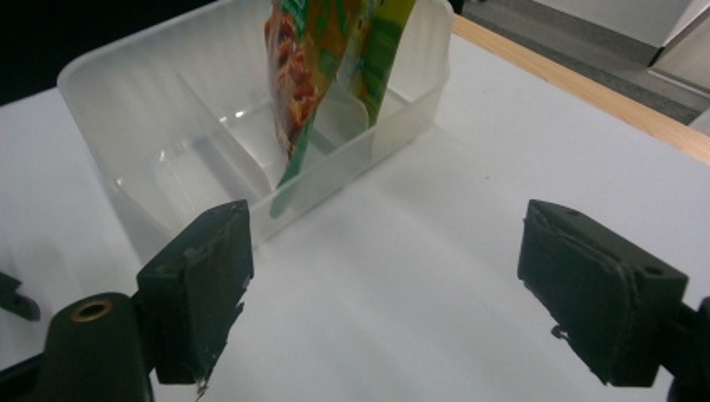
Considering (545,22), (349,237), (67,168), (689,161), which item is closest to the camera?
(349,237)

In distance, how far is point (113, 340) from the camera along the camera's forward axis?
0.05 meters

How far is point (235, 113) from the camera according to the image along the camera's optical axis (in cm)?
32.0

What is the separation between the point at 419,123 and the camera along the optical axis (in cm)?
28.4

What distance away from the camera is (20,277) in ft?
0.80

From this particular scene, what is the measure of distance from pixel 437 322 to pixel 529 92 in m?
0.23

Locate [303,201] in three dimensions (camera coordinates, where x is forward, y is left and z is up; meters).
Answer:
(0.246, 0.034, -0.001)

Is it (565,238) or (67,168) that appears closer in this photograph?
(565,238)

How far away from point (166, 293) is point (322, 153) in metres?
0.24

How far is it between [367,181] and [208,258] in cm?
21.0

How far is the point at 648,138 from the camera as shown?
0.29 metres

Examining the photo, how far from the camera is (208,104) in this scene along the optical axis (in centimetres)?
30.2

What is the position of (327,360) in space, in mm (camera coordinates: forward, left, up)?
(204, 15, -90)

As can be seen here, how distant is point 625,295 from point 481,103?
0.28 meters

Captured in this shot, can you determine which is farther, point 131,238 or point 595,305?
point 131,238

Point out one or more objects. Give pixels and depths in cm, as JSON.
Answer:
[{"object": "container", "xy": [168, 126], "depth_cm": 28.9}, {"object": "pouch", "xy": [324, 64], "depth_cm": 18.5}]

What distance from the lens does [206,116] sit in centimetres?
30.0

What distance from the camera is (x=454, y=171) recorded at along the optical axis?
278 millimetres
